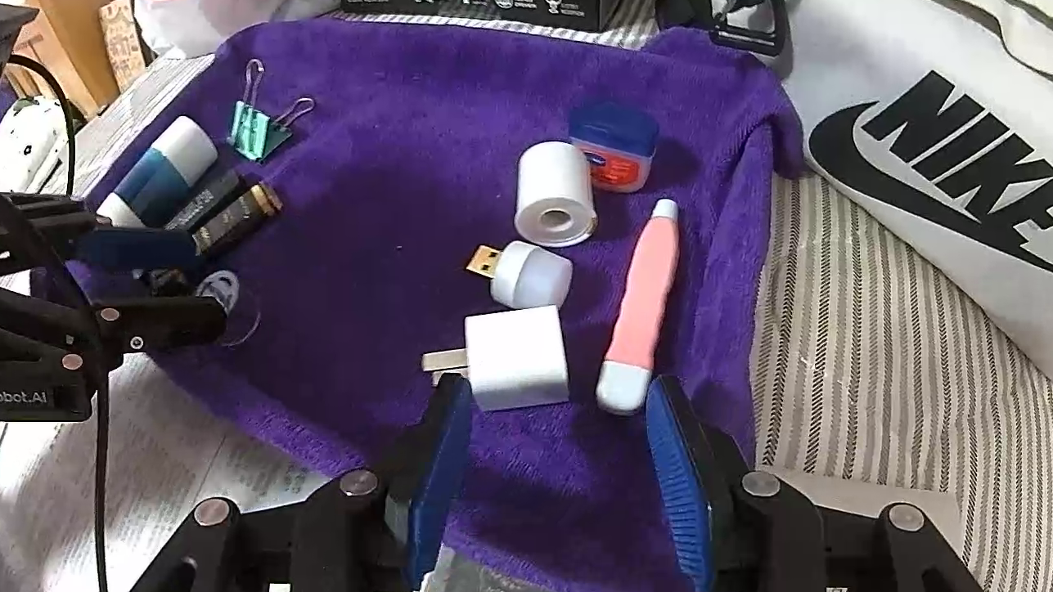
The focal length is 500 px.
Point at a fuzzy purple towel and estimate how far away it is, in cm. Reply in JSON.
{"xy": [396, 177], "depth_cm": 22.4}
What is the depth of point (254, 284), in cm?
19.4
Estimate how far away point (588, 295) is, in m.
0.186
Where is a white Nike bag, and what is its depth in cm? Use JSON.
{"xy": [974, 81], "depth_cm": 12.5}
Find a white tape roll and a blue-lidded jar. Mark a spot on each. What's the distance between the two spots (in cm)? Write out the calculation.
White tape roll: at (555, 203), depth: about 18.1 cm
Blue-lidded jar: at (614, 136), depth: about 19.0 cm
Offset in the image plane: about 3.5 cm
Depth offset = 19.0 - 18.1 = 0.9 cm
Straight-line distance = sqrt(offset in the image plane^2 + depth offset^2) = sqrt(3.5^2 + 0.9^2) = 3.6 cm
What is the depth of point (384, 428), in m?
0.159
